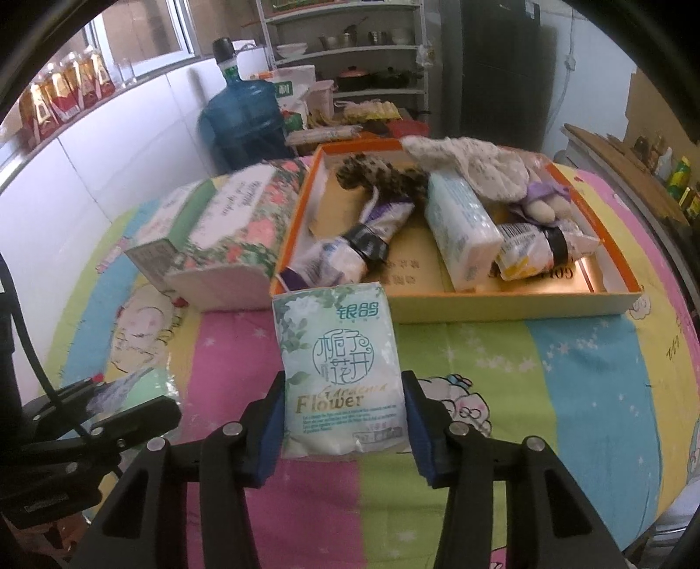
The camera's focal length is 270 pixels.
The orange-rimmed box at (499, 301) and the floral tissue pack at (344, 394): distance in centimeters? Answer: Roughly 11.2 cm in a straight line.
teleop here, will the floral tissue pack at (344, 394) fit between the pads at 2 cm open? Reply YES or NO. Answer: NO
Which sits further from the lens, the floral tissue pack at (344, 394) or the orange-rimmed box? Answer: The orange-rimmed box is further.
